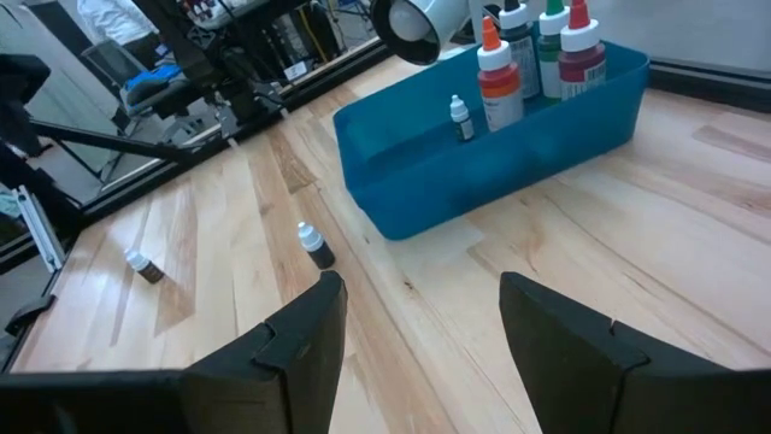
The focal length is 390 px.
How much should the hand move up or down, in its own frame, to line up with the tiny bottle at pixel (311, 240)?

Down by 8 centimeters

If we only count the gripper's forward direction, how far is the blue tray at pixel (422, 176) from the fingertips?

20 centimeters

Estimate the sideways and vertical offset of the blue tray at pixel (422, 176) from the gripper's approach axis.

Right by 2 centimeters and down by 2 centimeters

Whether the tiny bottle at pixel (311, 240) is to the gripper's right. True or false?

False

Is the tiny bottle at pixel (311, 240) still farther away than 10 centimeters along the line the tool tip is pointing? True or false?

True

